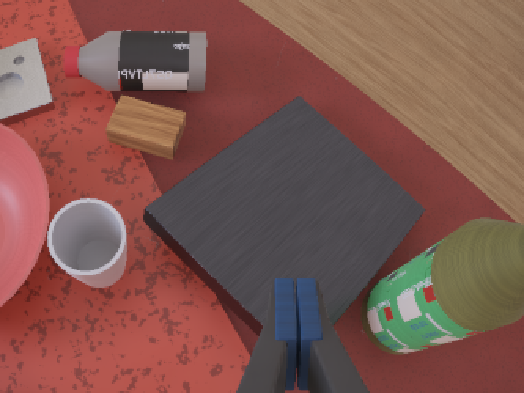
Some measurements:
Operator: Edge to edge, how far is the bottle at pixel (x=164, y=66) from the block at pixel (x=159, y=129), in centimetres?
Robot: 0.7
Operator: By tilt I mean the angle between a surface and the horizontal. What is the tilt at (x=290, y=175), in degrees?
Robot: 10
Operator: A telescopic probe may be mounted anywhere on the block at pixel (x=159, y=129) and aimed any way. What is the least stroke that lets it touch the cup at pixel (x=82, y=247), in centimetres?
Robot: 8.1
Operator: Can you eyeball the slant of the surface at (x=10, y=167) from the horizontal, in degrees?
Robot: 48
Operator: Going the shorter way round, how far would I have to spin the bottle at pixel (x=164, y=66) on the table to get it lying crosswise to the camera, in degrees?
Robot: 4
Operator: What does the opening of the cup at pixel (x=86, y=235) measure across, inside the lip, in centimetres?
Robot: 4.9
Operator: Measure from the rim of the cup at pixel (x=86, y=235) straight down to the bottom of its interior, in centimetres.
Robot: 6.3
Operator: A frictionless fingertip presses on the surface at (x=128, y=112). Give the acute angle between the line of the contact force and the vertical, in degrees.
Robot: 0
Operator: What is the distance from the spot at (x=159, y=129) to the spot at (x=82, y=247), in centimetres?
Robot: 11.8
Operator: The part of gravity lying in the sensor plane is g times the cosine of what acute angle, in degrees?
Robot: 65
